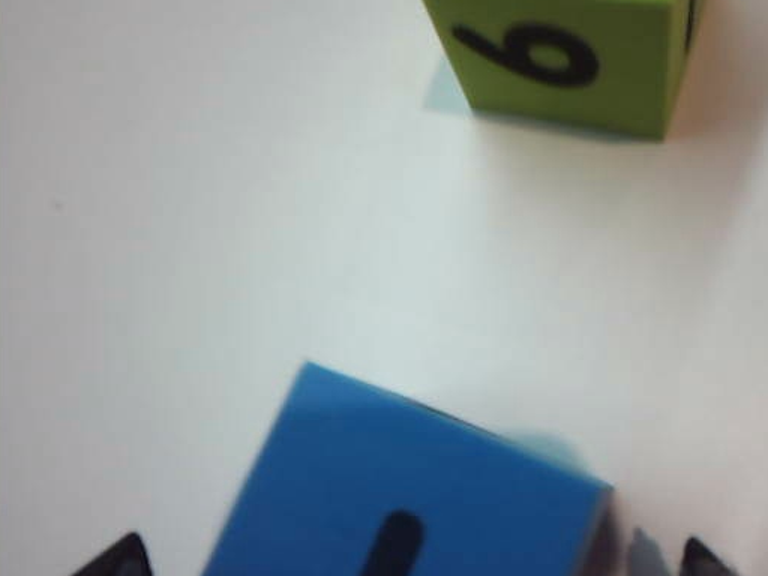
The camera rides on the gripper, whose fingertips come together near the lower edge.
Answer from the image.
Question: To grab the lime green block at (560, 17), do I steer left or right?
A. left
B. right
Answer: B

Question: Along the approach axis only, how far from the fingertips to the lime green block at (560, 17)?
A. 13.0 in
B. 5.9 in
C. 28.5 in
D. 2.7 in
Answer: D

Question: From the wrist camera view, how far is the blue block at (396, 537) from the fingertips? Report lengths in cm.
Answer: 0.4 cm.

